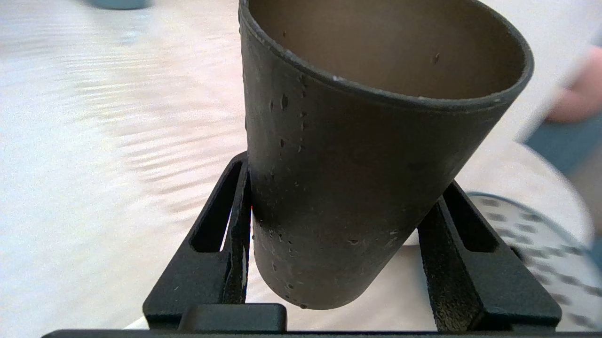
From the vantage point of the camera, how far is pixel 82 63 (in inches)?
17.83

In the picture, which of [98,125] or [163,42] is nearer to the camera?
[98,125]

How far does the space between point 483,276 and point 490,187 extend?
1.090 feet

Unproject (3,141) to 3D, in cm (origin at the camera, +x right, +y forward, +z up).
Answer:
(-30.2, 30.5, 3.1)

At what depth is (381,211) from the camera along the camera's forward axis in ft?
0.315

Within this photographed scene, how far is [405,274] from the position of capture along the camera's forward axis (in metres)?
0.258

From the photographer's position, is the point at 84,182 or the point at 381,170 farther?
the point at 84,182

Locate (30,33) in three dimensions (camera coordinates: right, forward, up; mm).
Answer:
(-451, 503, 233)

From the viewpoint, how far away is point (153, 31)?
58.9cm

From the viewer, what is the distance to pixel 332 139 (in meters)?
0.077

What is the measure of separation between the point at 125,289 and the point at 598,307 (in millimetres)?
328

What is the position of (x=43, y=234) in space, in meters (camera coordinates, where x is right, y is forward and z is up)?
(-0.203, 0.236, -0.048)

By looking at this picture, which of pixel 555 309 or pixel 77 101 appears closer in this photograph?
pixel 555 309

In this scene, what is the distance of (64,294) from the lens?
205mm

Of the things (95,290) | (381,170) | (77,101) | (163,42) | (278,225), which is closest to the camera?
(381,170)

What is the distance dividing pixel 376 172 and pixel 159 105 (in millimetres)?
391

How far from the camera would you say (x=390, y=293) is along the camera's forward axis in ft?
0.800

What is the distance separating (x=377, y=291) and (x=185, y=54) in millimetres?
494

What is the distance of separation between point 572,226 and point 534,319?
35.6cm

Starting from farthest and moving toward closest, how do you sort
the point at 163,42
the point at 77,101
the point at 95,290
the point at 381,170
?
the point at 163,42, the point at 77,101, the point at 95,290, the point at 381,170

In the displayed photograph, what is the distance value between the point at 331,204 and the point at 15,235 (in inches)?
10.63

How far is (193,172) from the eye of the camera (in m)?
0.315

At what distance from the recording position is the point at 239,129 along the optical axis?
386 mm
